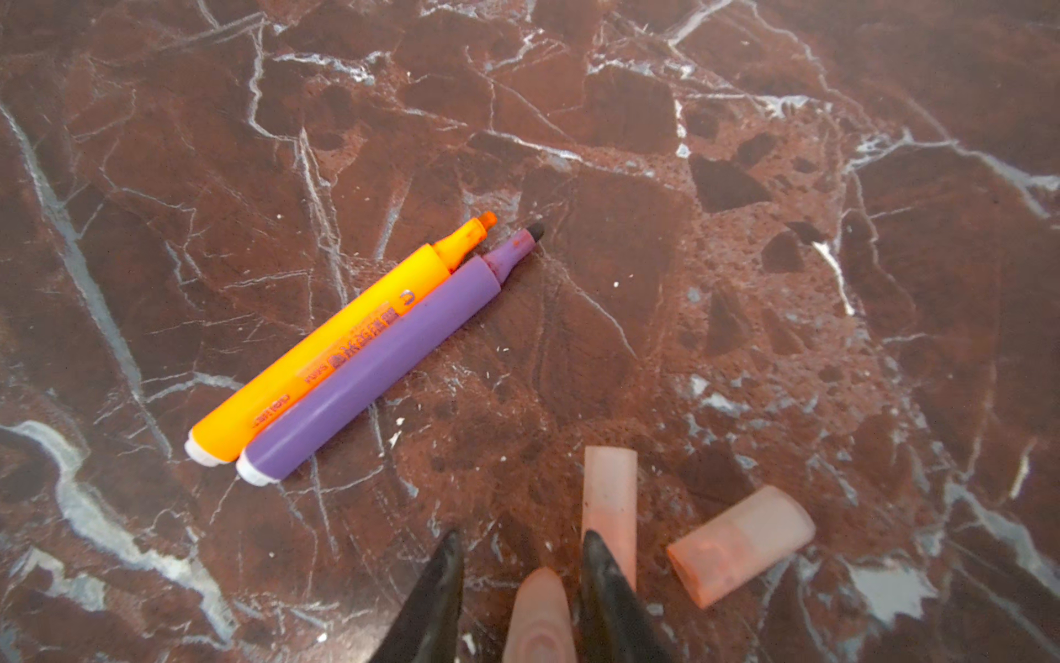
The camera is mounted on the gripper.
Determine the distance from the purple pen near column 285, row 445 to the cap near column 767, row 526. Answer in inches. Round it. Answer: 6 inches.
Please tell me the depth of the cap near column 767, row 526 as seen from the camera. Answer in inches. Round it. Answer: 4 inches.
